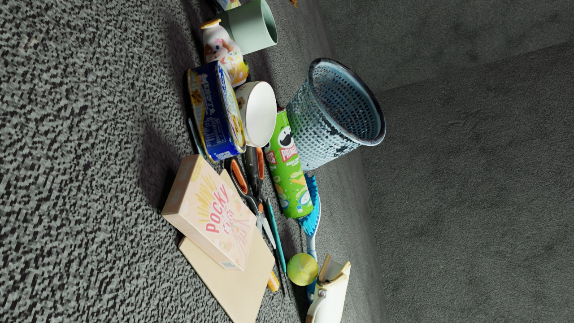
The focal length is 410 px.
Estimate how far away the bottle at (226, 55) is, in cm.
67.7
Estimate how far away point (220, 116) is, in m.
0.58
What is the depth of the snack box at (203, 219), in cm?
52.6
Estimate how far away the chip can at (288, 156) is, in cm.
88.0
